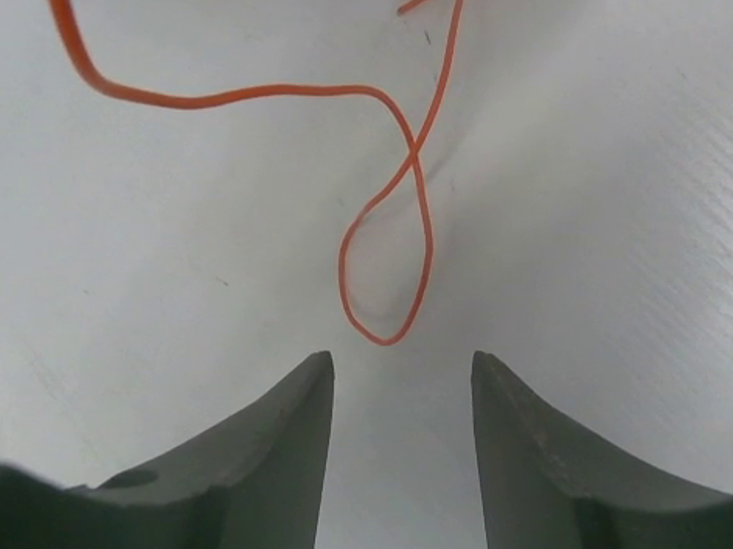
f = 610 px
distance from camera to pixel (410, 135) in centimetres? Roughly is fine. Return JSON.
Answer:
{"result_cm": 19}
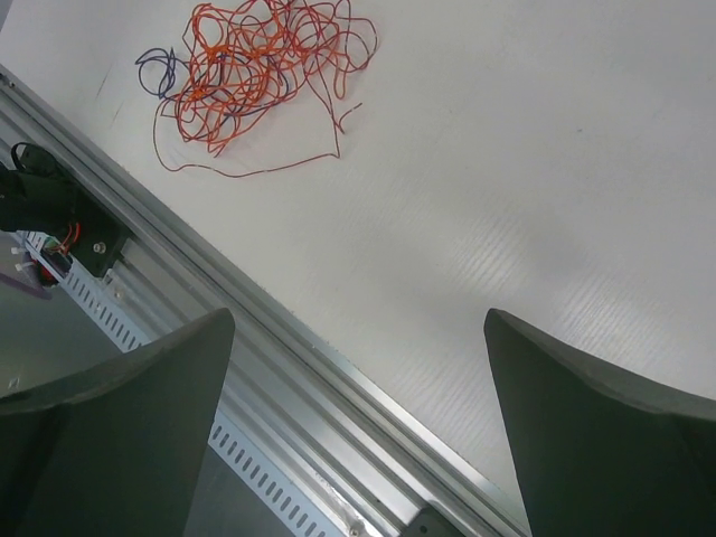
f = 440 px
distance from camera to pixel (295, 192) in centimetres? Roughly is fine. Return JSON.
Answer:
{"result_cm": 41}
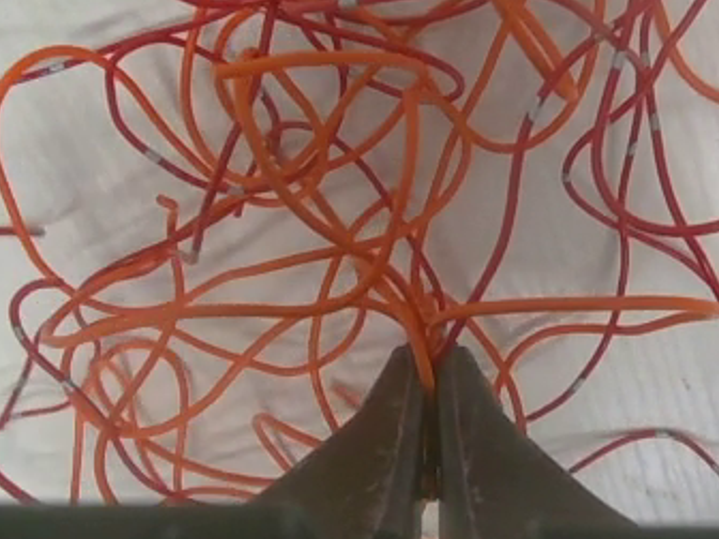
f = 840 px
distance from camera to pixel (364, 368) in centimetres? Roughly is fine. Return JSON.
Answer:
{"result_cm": 17}
